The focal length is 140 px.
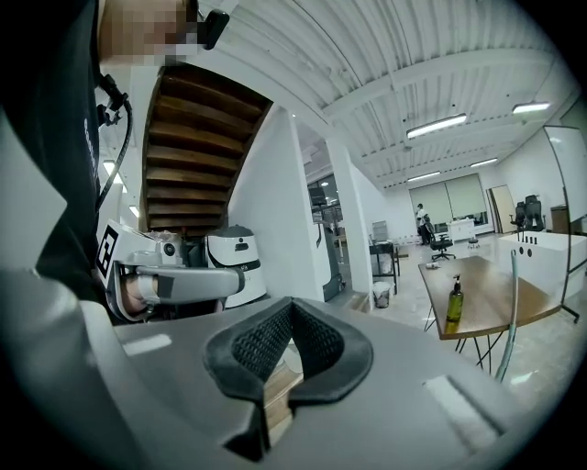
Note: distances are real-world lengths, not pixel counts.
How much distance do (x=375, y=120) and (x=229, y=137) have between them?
2.32 metres

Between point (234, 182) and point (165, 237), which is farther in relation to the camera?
point (234, 182)

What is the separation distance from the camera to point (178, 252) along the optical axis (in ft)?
3.62

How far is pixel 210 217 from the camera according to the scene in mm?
2202

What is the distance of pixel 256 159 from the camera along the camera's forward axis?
5.745ft

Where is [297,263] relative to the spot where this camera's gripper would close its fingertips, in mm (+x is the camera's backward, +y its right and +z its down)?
(-1215, 44, 302)

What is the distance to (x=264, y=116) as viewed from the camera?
4.497 feet

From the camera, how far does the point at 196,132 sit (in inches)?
46.62

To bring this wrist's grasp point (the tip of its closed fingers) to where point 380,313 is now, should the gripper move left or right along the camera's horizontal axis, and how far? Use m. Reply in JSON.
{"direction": "right", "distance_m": 1.155}

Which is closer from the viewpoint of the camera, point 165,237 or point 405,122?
point 165,237

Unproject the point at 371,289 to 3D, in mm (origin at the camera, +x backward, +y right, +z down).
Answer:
(-1641, 1048, 843)

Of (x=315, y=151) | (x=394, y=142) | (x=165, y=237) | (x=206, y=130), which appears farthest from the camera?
(x=315, y=151)

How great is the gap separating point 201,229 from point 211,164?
3.829 ft

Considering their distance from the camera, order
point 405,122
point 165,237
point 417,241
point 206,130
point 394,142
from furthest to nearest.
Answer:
point 417,241 → point 394,142 → point 405,122 → point 206,130 → point 165,237

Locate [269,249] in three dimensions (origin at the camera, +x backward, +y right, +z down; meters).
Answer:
(-1.610, -0.293, 0.257)

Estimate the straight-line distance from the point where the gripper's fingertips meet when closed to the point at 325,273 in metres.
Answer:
1.66

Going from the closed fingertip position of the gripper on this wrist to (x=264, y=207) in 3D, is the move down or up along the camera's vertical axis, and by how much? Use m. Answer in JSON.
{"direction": "up", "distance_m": 0.303}

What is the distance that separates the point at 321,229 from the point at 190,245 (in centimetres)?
190.5

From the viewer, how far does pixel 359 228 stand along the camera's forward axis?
1700 mm

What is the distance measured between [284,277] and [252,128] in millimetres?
1846

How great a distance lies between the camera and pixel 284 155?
138.1 cm

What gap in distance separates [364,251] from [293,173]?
1.31 m

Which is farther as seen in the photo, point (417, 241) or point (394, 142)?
point (417, 241)

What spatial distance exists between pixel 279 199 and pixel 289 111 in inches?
42.53

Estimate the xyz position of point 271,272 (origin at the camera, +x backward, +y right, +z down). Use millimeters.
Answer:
(-1599, -263, 535)

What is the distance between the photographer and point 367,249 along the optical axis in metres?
1.73

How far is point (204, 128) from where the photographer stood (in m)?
1.21
